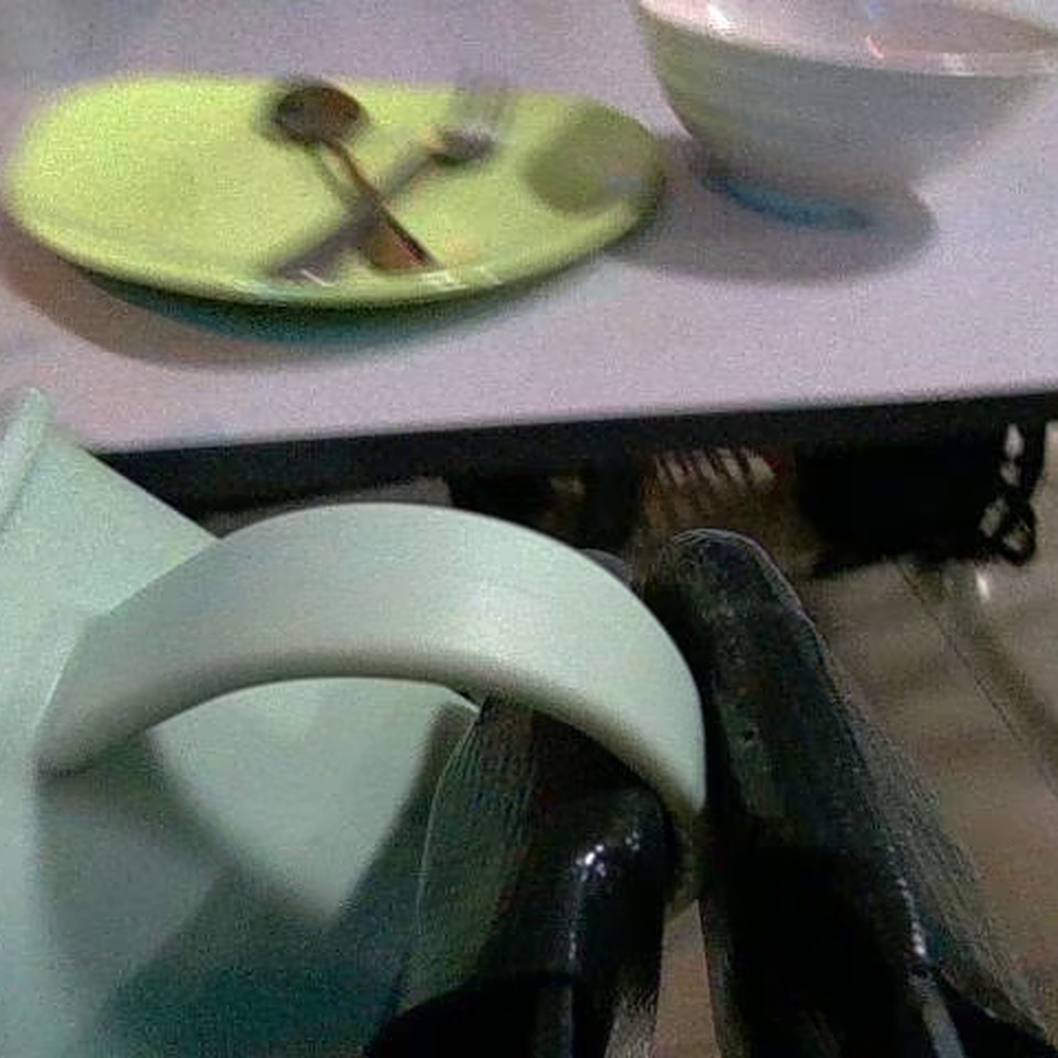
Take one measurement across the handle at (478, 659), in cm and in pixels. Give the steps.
Actual span ~ 5.0 cm
Edges: (90, 628), (692, 676)
Apparent span = sqrt((692 - 90)**2 + (676 - 628)**2) = 604 px
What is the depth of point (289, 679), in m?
0.063
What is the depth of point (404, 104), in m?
0.371
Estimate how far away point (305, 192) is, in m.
0.309
